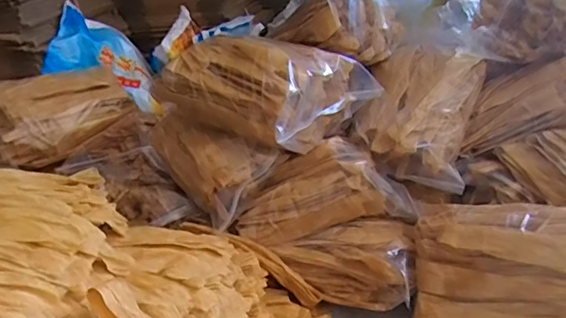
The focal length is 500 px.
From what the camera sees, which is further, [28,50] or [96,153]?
[28,50]

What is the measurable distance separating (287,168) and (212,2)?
1068mm

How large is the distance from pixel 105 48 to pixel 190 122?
25.61 inches

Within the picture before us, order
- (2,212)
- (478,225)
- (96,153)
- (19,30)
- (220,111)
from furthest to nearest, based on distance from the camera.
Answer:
(19,30) → (96,153) → (220,111) → (478,225) → (2,212)

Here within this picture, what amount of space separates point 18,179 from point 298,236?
61.2 cm

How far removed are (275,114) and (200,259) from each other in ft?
1.20

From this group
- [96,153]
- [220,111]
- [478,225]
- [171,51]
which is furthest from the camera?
[171,51]

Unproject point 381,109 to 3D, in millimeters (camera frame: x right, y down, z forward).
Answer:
(252, -125, 1269)

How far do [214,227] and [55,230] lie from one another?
403mm

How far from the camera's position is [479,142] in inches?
50.38

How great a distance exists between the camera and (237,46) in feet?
4.15

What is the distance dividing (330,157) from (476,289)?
18.36 inches

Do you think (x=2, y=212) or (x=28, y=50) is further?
(x=28, y=50)

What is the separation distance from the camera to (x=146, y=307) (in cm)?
85.5

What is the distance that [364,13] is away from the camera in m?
1.37

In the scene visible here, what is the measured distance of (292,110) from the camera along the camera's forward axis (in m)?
1.15

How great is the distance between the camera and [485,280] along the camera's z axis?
37.28 inches

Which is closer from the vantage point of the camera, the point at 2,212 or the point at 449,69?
the point at 2,212

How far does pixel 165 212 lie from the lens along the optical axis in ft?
4.36

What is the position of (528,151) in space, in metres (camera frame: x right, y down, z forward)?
(0.609, -0.018, 1.207)

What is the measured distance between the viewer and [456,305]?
965 mm

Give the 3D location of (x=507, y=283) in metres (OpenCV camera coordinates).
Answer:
(0.425, 0.237, 0.913)

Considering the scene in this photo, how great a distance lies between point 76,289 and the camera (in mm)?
840
